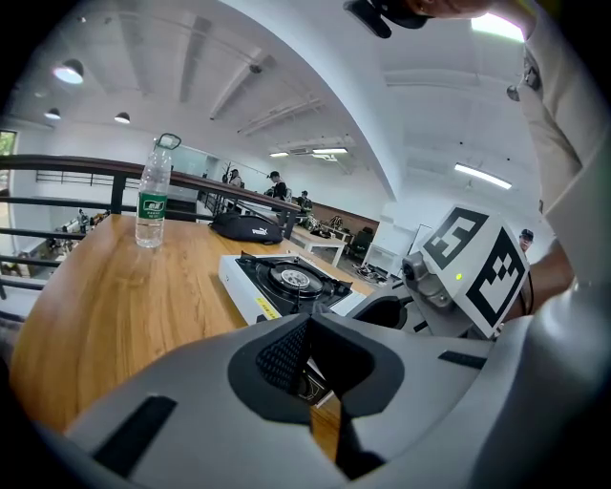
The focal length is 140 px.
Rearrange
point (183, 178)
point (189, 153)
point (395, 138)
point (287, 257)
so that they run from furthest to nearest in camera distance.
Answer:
point (189, 153) > point (395, 138) > point (183, 178) > point (287, 257)

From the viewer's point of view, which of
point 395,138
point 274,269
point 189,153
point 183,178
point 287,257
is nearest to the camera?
point 274,269

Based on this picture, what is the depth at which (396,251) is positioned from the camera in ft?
11.866

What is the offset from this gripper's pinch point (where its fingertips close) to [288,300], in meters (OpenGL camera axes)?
(-0.039, -0.046, -0.132)

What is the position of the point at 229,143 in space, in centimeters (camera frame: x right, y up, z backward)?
(-288.6, 376.8, -441.4)

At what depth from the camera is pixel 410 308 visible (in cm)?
10.9

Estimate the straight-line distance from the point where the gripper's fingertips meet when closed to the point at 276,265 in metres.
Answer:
0.251

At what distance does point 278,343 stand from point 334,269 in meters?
0.672

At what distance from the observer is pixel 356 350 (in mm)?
62

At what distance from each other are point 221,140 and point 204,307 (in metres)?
6.256

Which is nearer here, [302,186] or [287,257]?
[287,257]

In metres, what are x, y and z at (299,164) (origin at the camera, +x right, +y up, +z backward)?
(-0.286, 3.221, -5.441)

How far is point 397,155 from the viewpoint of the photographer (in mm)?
2536

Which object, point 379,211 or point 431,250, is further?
point 379,211

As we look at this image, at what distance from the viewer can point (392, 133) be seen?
6.793 ft

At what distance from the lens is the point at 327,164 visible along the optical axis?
492.0 centimetres

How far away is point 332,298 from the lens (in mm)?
291

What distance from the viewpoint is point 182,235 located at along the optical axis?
0.476m

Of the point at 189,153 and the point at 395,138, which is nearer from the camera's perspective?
the point at 395,138

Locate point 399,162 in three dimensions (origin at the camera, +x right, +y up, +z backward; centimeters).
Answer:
(217.2, 188.7, -276.0)

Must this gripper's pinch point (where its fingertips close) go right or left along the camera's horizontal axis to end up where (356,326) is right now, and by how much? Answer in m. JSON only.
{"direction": "right", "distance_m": 0.023}

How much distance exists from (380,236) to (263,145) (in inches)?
224.23

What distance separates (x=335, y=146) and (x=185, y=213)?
434.7 centimetres

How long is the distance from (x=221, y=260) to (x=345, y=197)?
477.5cm

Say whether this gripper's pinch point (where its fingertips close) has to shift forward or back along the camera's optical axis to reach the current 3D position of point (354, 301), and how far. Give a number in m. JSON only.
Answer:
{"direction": "forward", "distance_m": 0.193}

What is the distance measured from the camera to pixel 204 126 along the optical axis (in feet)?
11.543

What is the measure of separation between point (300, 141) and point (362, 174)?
2.335 m
